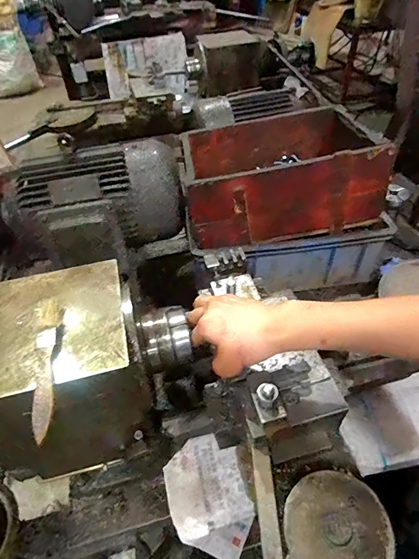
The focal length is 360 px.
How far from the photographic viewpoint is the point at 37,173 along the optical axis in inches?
24.62

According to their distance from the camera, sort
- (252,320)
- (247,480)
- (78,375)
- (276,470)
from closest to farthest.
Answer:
(78,375), (252,320), (276,470), (247,480)

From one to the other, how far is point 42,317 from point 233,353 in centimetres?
19.7

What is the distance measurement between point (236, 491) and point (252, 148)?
2.153 ft

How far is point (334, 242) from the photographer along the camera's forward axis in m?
0.697

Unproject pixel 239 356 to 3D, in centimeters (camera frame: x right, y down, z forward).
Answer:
(3.0, 7.7, 36.6)

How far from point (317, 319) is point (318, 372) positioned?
10.8cm

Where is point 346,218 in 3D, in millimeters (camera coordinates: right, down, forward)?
(255, -114, 678)

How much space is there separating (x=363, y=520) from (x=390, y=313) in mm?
202

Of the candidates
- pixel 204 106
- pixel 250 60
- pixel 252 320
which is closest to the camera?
pixel 252 320

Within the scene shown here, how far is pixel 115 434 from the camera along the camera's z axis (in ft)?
1.549

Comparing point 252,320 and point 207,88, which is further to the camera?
point 207,88

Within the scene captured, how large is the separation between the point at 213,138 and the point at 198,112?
0.185 meters

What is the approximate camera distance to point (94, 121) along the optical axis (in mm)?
1202

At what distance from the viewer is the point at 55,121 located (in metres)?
1.133

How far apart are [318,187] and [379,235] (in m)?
0.178

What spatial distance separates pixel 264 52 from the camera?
114.9 centimetres

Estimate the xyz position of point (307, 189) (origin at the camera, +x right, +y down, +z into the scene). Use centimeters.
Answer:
(17.1, -15.8, 63.9)

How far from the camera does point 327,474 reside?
377 mm

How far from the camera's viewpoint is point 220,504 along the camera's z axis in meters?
0.519

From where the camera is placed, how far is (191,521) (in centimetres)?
51.6

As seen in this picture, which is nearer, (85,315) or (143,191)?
(85,315)

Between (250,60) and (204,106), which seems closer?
(204,106)
